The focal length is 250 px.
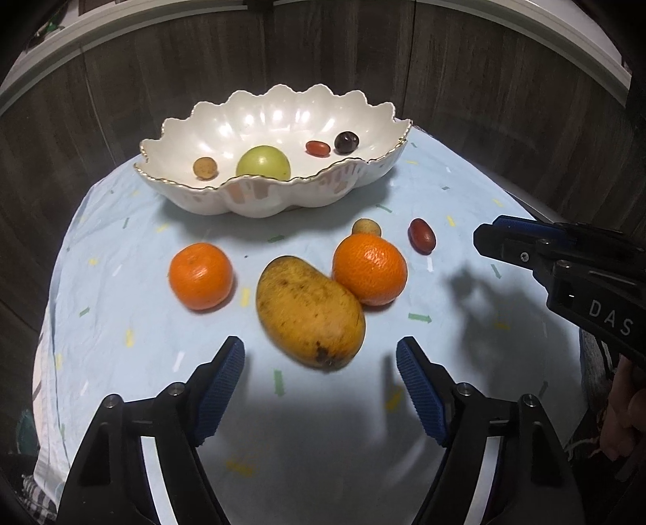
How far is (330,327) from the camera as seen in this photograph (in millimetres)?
114

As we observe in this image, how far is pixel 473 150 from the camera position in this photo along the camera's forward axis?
1.231ft

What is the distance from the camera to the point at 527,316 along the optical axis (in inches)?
5.79

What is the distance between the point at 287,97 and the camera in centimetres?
29.7

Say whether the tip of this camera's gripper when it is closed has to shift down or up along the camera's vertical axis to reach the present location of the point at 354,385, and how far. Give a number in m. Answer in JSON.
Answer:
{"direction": "down", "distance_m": 0.027}

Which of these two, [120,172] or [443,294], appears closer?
[443,294]

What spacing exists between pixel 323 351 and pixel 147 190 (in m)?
0.29

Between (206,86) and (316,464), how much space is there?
0.65 metres

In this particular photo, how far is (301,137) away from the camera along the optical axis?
0.30m

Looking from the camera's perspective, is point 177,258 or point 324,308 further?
point 177,258

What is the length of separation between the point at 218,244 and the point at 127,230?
123mm

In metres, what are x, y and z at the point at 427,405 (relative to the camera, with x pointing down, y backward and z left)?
(0.046, -0.072, -0.038)

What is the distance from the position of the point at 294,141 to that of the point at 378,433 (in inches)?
12.78

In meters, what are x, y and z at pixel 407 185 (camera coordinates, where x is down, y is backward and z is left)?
(-0.095, -0.242, -0.094)

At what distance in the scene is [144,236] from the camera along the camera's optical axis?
0.643ft

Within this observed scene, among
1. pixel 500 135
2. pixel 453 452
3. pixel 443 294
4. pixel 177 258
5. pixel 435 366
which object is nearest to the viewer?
pixel 453 452

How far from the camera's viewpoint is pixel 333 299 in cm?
12.3

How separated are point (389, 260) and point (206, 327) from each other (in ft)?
0.40

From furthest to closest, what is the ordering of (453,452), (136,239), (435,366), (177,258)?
(136,239)
(177,258)
(435,366)
(453,452)

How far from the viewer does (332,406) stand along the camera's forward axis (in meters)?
0.12

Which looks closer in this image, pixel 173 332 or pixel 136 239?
pixel 173 332

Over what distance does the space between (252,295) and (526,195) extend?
0.53 metres

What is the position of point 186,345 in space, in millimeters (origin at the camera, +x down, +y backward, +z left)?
(46, -139, 86)

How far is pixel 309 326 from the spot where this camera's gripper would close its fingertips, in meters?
0.02

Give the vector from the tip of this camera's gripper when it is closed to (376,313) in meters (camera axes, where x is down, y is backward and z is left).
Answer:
(-0.009, -0.024, -0.036)

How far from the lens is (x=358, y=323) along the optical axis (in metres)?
0.12

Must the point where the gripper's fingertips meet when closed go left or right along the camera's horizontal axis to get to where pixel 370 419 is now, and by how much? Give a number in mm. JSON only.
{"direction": "right", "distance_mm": 27}
